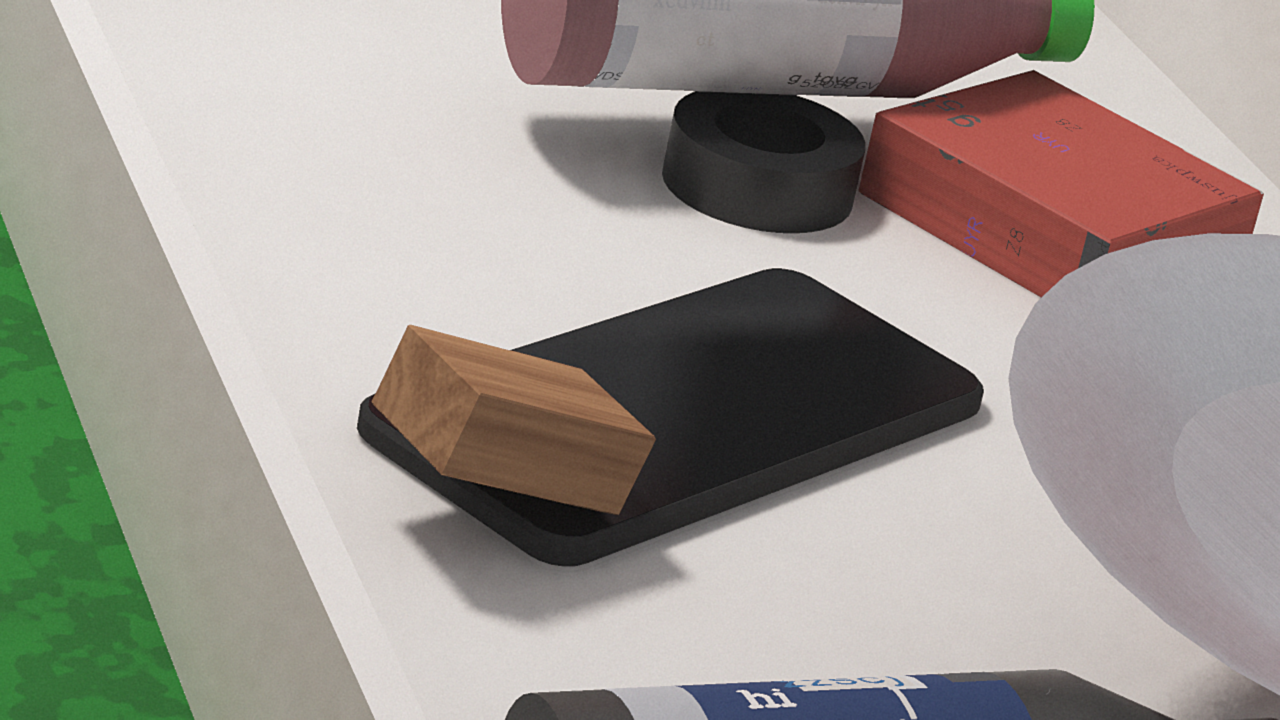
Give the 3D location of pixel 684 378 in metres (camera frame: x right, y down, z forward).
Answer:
(0.011, 0.005, 0.926)

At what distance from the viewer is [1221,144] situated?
3.734 feet

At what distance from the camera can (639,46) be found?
1.018m

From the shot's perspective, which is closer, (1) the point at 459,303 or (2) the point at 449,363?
(2) the point at 449,363

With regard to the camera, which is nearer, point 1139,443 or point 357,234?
point 1139,443

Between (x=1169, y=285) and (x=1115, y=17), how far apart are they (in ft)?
1.217

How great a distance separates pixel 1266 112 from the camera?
3.681 feet

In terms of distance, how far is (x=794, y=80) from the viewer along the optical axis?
104.5 cm

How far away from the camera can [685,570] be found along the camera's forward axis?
0.861 m

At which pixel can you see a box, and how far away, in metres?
(1043, 179), 1.026 metres

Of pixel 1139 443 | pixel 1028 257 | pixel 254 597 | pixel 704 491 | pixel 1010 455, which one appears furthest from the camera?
pixel 1028 257

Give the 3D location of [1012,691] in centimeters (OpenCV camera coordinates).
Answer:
(7.4, 6.6, 73.6)

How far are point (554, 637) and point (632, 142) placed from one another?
270 mm

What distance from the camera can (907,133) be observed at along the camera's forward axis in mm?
1042

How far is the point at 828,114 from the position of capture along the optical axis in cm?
105.9

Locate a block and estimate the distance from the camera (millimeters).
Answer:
[512,420], 829 millimeters

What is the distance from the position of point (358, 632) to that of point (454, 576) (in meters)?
0.160

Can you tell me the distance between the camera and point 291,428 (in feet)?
2.910

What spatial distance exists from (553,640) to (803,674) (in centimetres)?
5.7
